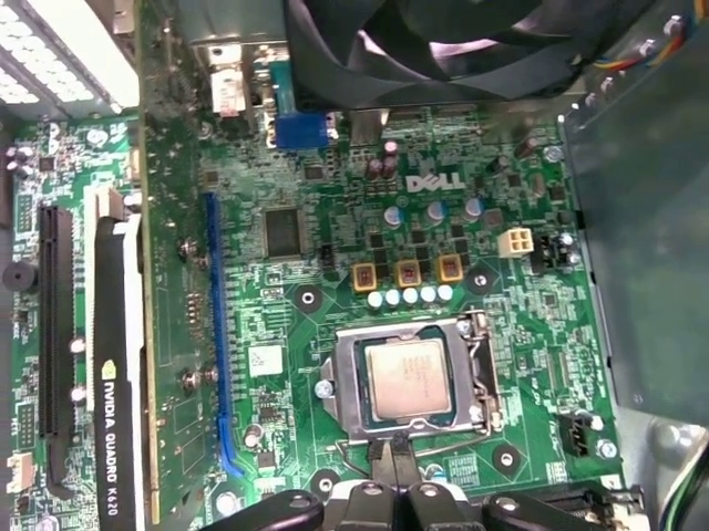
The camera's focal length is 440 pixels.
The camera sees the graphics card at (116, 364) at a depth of 0.11 m.
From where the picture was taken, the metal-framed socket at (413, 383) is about 0.18 m away.
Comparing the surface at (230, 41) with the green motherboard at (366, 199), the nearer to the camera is the surface at (230, 41).
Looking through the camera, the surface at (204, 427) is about 0.14 m away.
